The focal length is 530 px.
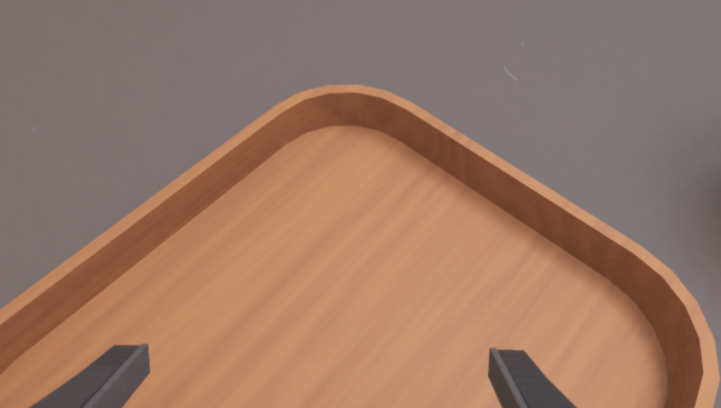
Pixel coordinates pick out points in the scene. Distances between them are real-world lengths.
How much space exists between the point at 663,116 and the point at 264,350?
0.220 metres

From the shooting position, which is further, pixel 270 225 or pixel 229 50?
pixel 229 50

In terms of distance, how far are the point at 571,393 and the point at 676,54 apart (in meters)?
0.205

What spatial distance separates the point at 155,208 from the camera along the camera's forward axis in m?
0.195

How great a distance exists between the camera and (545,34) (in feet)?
0.968

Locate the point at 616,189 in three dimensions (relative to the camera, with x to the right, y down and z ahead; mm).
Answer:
(114, -7, 238)

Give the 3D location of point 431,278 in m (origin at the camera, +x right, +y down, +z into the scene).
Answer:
(0.027, 0.029, 0.206)

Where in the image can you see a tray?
[354,286]

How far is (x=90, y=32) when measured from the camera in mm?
282

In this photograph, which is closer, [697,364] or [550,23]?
[697,364]

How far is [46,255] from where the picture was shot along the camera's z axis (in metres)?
0.208

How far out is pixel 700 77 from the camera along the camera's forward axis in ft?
0.920

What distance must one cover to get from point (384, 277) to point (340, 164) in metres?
0.058

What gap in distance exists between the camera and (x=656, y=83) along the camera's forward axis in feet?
0.907

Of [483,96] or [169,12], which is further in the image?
[169,12]

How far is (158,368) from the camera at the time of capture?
0.183m

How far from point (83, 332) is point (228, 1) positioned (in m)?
0.197

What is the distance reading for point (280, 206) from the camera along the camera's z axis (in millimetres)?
222
